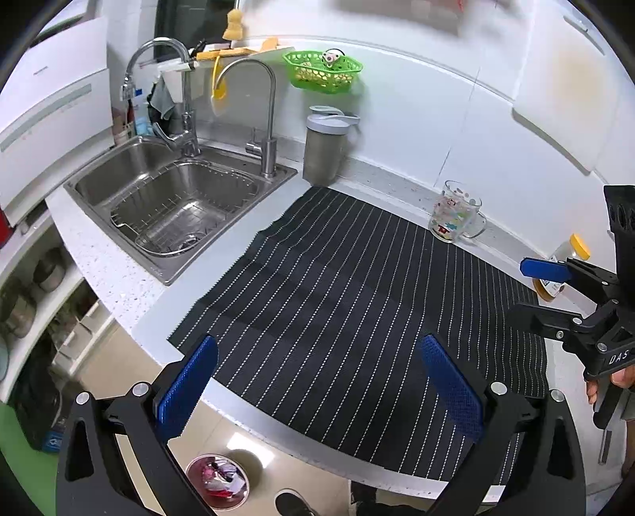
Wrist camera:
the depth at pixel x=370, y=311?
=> 13.1 inches
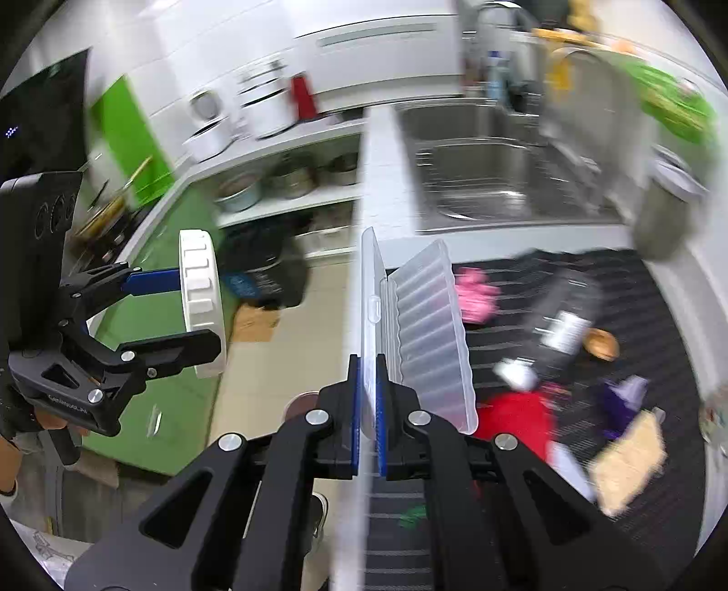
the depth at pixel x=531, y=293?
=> 11.3 inches
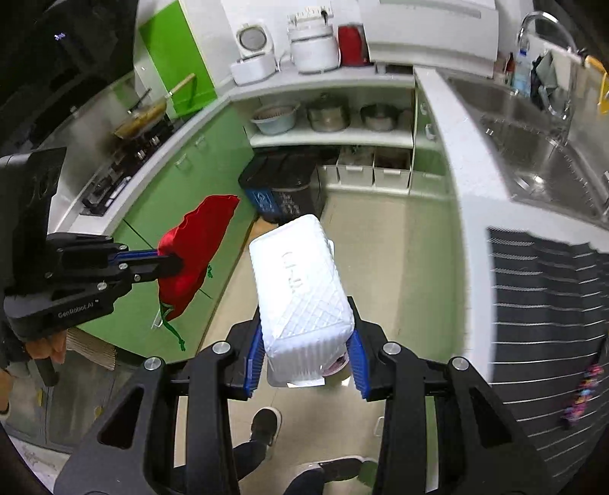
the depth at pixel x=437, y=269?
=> 15.0 inches
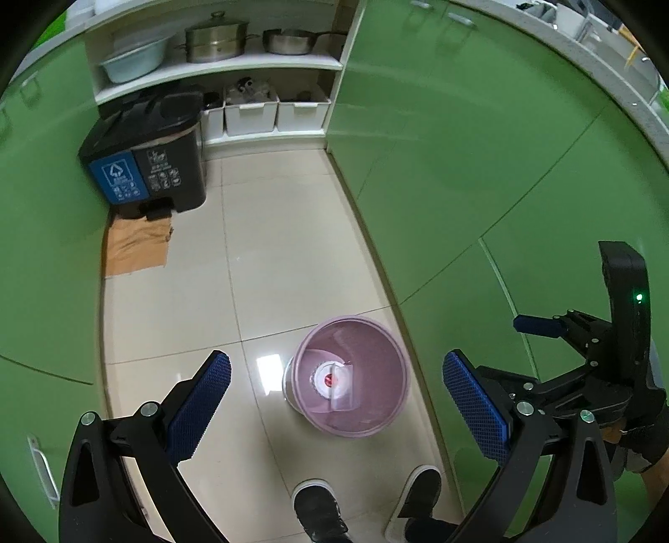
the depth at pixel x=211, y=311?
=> 26.2 inches
